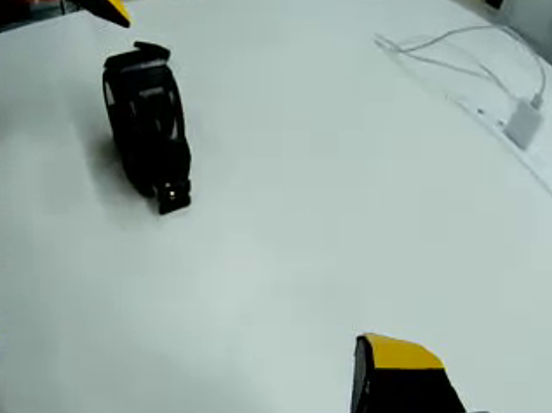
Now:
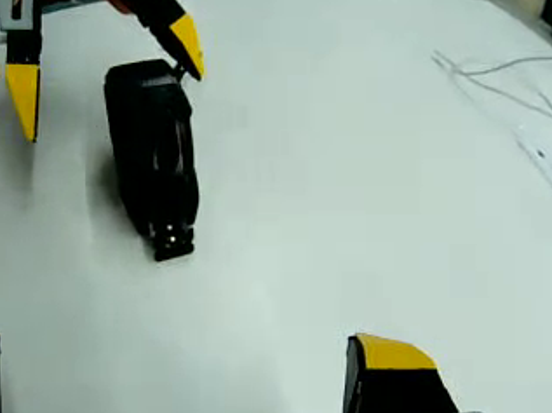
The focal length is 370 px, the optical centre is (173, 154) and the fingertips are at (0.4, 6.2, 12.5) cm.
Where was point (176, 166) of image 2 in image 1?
[172, 133]
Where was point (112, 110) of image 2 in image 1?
[110, 92]
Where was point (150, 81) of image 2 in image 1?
[145, 64]
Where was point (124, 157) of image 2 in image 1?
[122, 130]
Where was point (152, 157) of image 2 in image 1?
[155, 123]
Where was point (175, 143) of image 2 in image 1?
[170, 111]
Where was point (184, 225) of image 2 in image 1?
[181, 181]
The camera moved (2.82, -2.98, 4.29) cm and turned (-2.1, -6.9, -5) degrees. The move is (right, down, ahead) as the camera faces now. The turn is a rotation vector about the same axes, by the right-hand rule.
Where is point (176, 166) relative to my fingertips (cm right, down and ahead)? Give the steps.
Match in image 1: (172, 133)
Lens distortion: small
Corrected for the turn = (172, 133) rotated by (2.1, 6.9, 5) degrees = (219, 121)
Parallax in y = 121 - 166 = -45 px
Pixels from centre = 121 - 154 = -33 px
Depth = (focal length * move down - pixels from centre * move ahead) / parallax = (370 * (-2.98) - (-33) * 4.29) / (-45) = (-1102.6 - (-141.57)) / (-45) = -961.03 / (-45) = 21.4 cm
Right of the camera = (x - centre x) * depth / focal length = (176 - 173) * 21.4 / 370 = 0.2 cm
Down from the camera = (y - centre y) * depth / focal length = (166 - 154) * 21.4 / 370 = 0.7 cm
From the fingertips = (right, down, depth) - fingertips = (0.2, 0.7, 21.4) - (0.4, 6.2, 12.5) = (-0.2, -5.5, 8.9) cm
If I closed now, would that point be between the fingertips? no
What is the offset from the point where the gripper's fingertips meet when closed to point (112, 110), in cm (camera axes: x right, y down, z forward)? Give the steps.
Match in image 1: (110, 92)
Lens distortion: small
Corrected for the turn = (110, 92) rotated by (2.1, 6.9, 5) degrees = (161, 76)
Parallax in x = 161 - 112 = 49 px
Pixels from centre = 161 - 173 = -12 px
Depth = (focal length * move right - pixels from centre * move ahead) / parallax = (370 * 2.82 - (-12) * 4.29) / 49 = (1043.4 - (-51.48)) / 49 = 1094.88 / 49 = 22.3 cm
Right of the camera = (x - centre x) * depth / focal length = (112 - 173) * 22.3 / 370 = -3.7 cm
Down from the camera = (y - centre y) * depth / focal length = (110 - 154) * 22.3 / 370 = -2.7 cm
From the fingertips = (right, down, depth) - fingertips = (-3.7, -2.7, 22.3) - (0.4, 6.2, 12.5) = (-4.1, -8.9, 9.8) cm
If I closed now, would that point be between the fingertips? no
